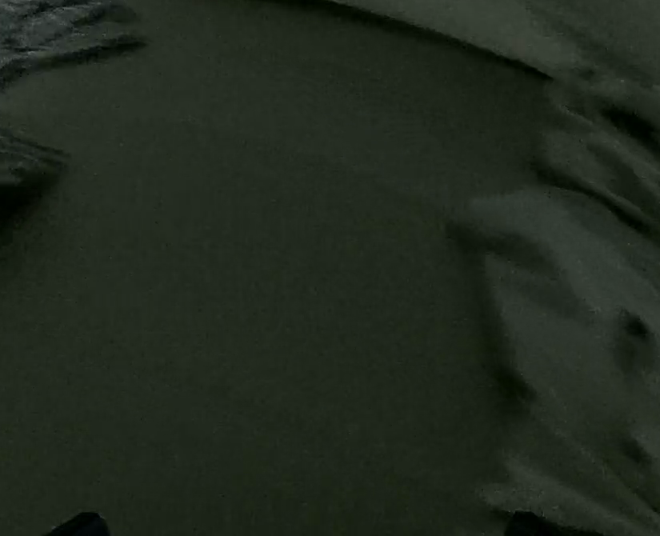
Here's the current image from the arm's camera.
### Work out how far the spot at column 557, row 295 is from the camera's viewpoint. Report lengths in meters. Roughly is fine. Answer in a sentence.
The camera sees the spot at column 557, row 295 at a depth of 0.25 meters.

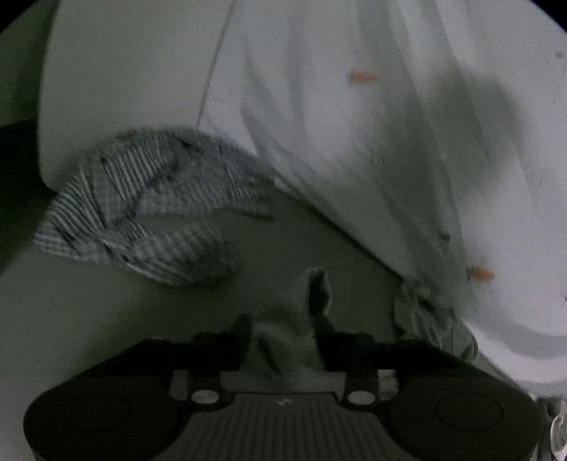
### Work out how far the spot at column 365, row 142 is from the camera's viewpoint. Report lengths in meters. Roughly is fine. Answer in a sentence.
The camera sees the spot at column 365, row 142 at a depth of 0.48 meters.

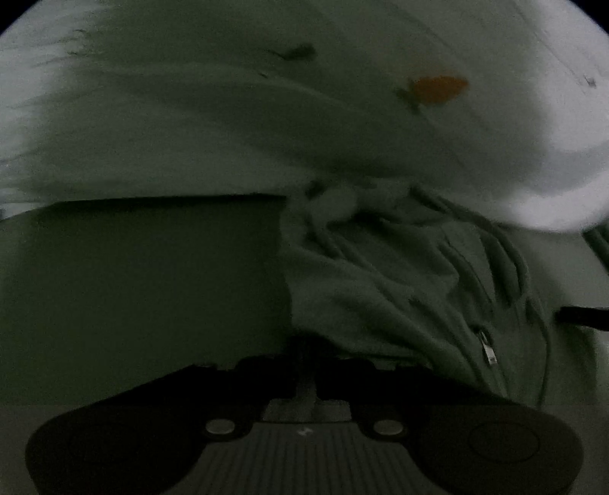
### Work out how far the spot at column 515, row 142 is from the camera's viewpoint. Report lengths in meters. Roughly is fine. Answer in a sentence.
The camera sees the spot at column 515, row 142 at a depth of 0.21 meters.

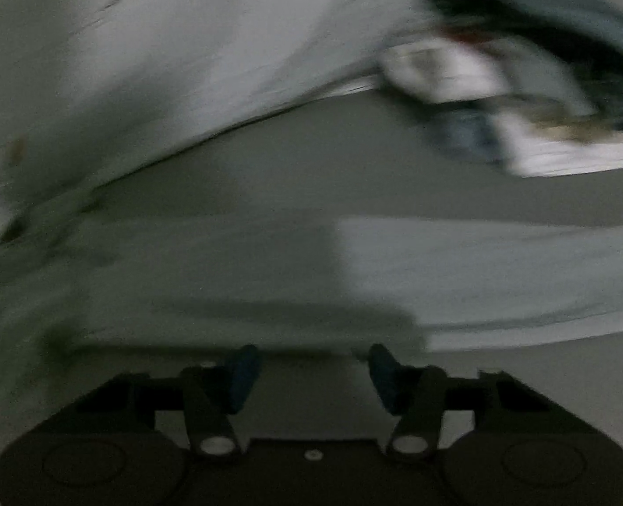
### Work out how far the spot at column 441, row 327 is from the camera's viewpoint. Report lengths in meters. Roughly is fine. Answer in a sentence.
The camera sees the spot at column 441, row 327 at a depth of 0.19 meters.

